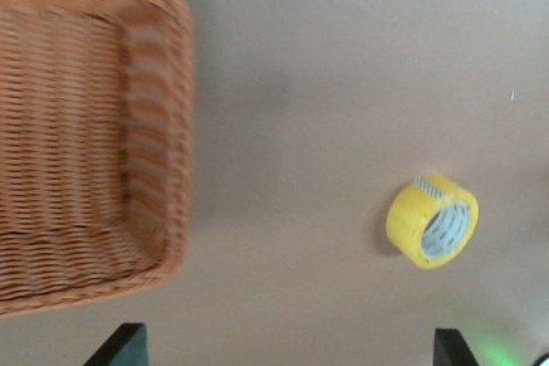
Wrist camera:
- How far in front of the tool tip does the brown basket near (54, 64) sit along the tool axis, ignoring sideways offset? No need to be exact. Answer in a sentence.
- In the gripper's forward direction, the gap from the tips to the brown basket near (54, 64) measures 20 centimeters.
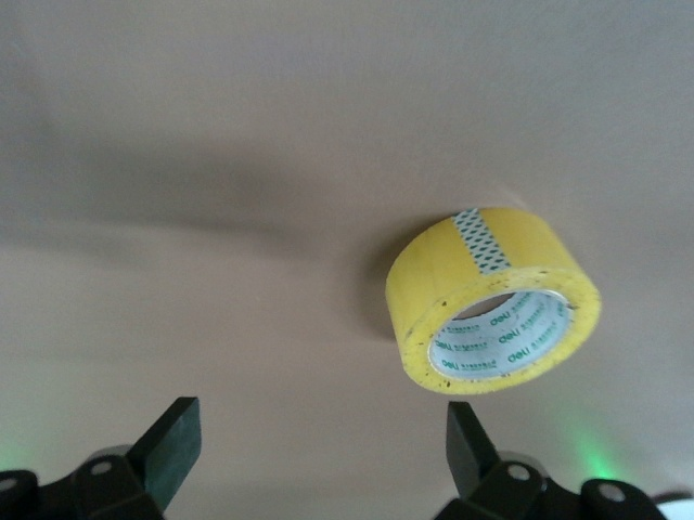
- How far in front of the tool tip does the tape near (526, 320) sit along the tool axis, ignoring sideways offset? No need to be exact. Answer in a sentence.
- In the gripper's forward direction, the gap from the tips to the tape near (526, 320) measures 11 centimeters.
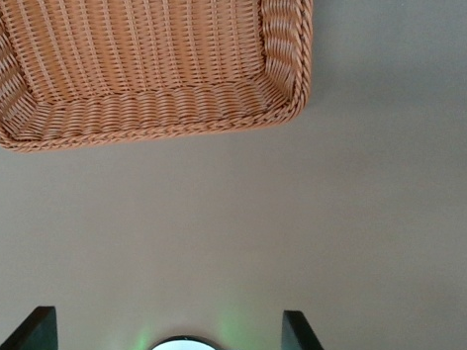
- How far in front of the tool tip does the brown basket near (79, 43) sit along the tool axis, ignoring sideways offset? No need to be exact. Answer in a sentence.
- In the gripper's forward direction, the gap from the tips to the brown basket near (79, 43) measures 27 centimeters.
